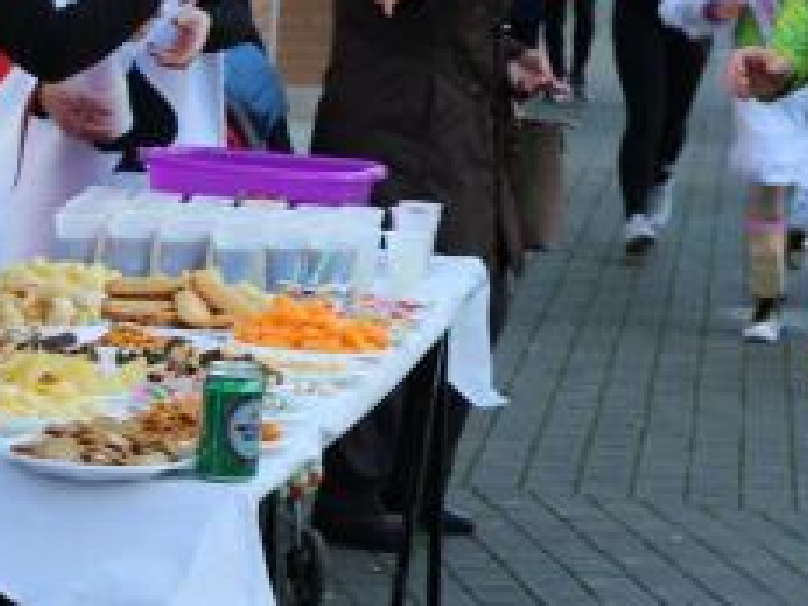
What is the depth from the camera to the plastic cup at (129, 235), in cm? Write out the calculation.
Edges: (132, 206), (132, 274)
Actual size parallel to the image plane ~ 12.0 cm
Size in the image = 274 - 206 = 68 px
Focal length ~ 3340 px
Distance from the camera = focal length * actual size / size in the image = 3340 * 12.0 / 68 = 589.4 cm
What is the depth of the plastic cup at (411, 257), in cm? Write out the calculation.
Edges: (401, 228), (401, 294)
Actual size parallel to the image plane ~ 12.3 cm
Size in the image = 294 - 228 = 66 px
Distance from the camera = focal length * actual size / size in the image = 3340 * 12.3 / 66 = 622.5 cm
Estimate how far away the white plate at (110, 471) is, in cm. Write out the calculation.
Edges: (11, 461), (190, 467)
Actual size parallel to the image plane ~ 23.3 cm
Size in the image = sqrt((190 - 11)**2 + (467 - 461)**2) = 179 px
Distance from the camera = focal length * actual size / size in the image = 3340 * 23.3 / 179 = 434.8 cm
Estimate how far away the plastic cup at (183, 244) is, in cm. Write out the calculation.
Edges: (188, 205), (188, 271)
Actual size parallel to the image plane ~ 11.6 cm
Size in the image = 271 - 205 = 66 px
Distance from the camera = focal length * actual size / size in the image = 3340 * 11.6 / 66 = 587.0 cm
